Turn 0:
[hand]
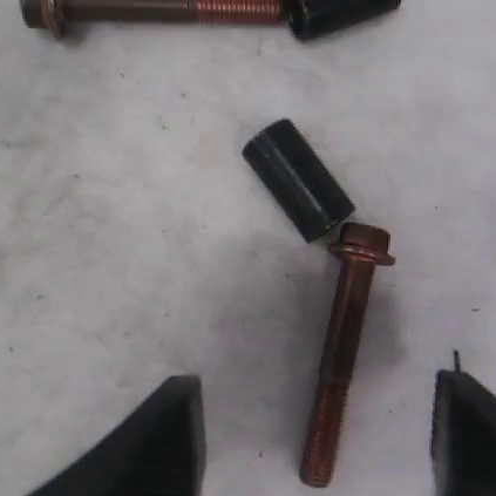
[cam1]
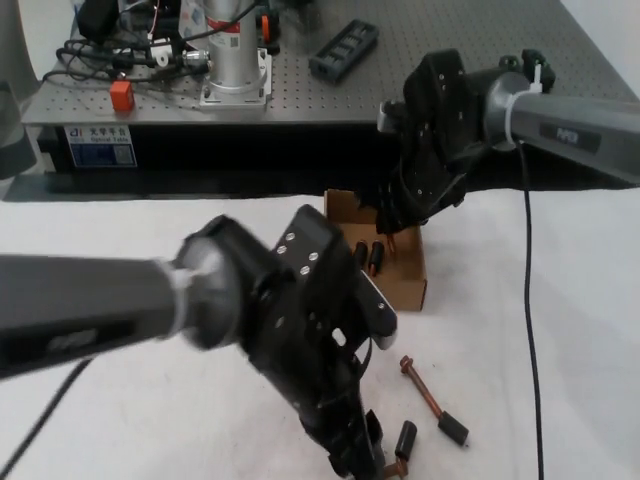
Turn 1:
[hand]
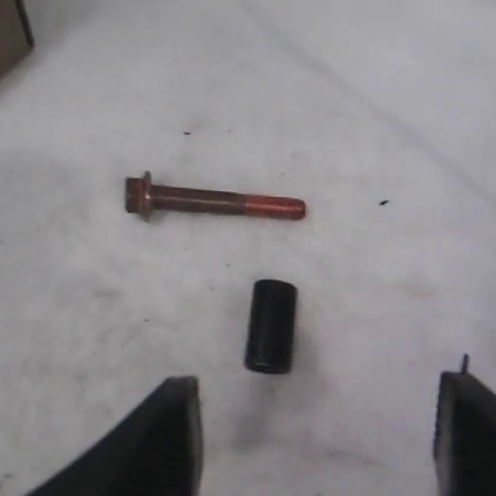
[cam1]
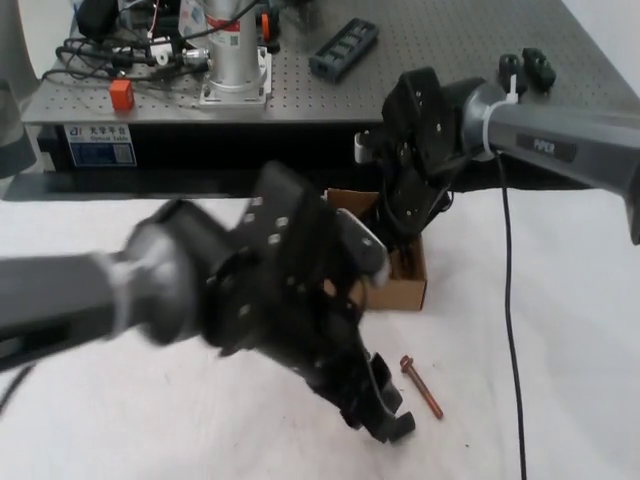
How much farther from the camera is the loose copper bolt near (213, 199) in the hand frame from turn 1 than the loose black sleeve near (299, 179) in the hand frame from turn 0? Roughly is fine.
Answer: 74 mm
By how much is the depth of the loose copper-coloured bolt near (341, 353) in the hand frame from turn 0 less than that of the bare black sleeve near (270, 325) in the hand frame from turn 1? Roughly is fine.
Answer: 54 mm
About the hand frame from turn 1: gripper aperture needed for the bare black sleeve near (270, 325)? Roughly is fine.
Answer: 18 mm
